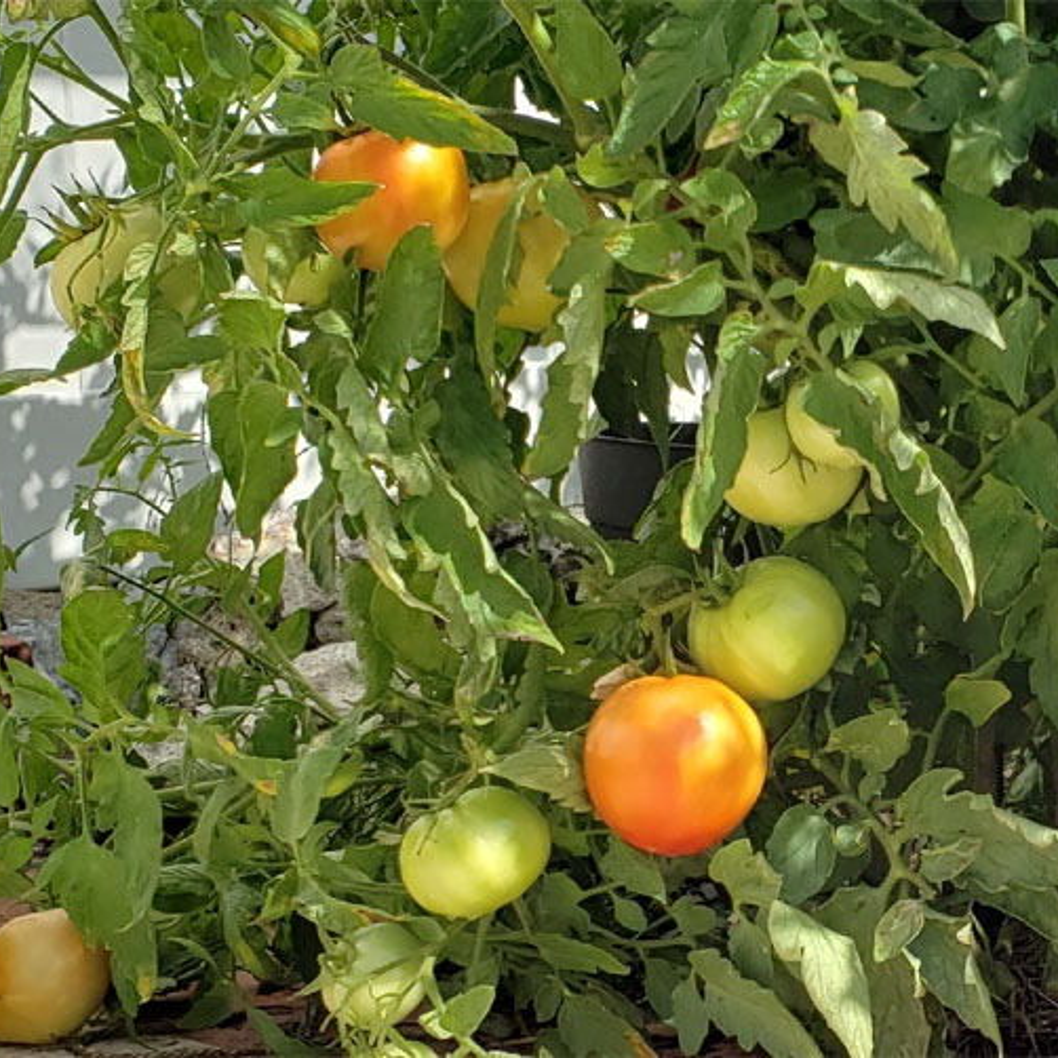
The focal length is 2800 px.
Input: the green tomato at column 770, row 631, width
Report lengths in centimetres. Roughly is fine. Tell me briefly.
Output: That'd be about 7 cm.
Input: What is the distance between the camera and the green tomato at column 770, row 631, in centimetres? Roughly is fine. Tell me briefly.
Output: About 115 cm from the camera.
